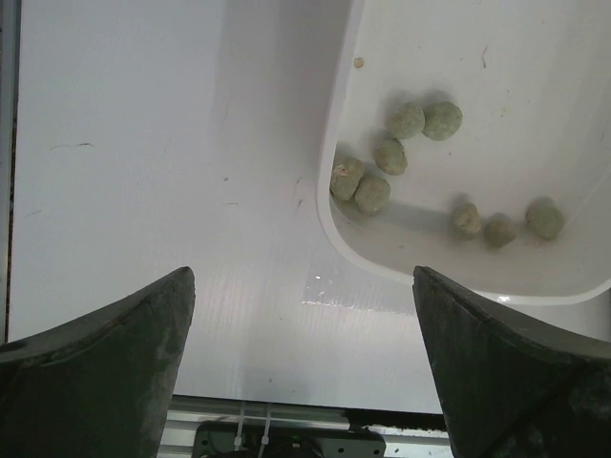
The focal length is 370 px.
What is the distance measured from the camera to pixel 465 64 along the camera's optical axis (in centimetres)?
31.4

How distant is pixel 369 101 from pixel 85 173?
239 mm

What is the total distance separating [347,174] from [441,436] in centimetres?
32.4

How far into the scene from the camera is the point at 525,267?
363 millimetres

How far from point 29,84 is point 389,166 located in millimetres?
285

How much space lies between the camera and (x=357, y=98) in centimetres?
30.7

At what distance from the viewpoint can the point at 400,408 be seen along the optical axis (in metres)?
0.398

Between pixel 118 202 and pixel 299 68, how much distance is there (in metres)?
0.184

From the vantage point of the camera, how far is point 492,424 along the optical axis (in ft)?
0.286

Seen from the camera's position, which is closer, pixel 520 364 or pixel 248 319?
pixel 520 364

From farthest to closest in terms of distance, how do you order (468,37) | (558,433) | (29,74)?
(468,37) > (29,74) > (558,433)

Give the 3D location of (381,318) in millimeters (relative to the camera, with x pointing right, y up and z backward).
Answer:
(72, -87, -366)

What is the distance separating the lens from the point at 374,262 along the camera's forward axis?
10.41 inches

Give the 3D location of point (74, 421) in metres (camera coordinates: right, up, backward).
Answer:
(-0.046, -0.038, -0.073)

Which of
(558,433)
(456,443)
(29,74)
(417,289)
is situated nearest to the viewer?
(558,433)

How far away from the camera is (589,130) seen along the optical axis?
0.344m

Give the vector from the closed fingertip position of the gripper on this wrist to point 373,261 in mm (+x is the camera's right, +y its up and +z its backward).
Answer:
(49, -4, -116)

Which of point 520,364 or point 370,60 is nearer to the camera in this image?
point 520,364

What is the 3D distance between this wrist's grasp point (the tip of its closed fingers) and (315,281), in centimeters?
20.0

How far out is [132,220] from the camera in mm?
310

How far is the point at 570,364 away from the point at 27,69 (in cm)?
35.8

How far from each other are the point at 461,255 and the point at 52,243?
36.2 centimetres

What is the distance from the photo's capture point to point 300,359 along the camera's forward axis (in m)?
0.365

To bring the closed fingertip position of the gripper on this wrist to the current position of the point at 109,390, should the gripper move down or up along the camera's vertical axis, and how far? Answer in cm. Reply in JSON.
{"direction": "down", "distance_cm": 1.9}

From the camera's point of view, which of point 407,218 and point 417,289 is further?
point 407,218

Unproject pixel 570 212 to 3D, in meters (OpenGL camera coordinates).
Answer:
(0.248, 0.017, -0.349)

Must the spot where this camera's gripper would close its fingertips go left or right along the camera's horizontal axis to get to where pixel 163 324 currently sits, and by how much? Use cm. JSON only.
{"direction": "left", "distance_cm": 4.4}
